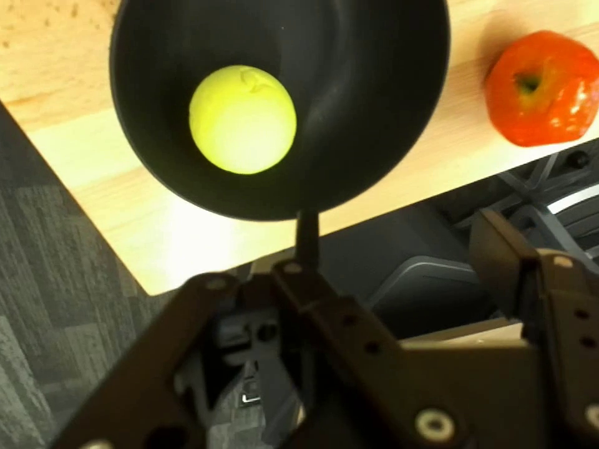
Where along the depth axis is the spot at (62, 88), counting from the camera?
9.9 in
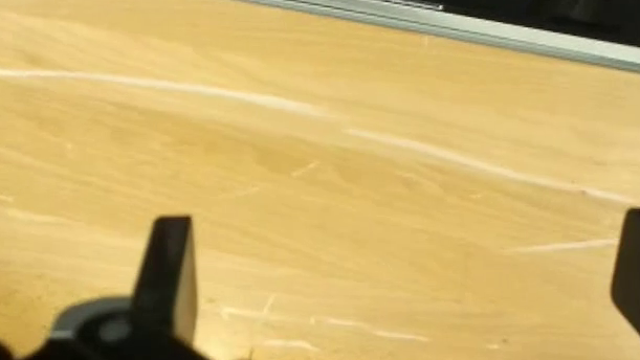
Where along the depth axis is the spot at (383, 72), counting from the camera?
18.4 in
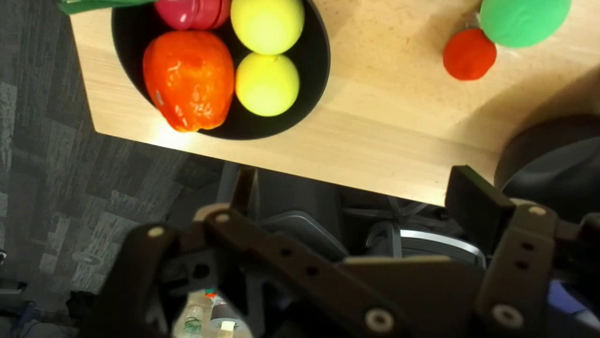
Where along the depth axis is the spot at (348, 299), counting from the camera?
2.8 in
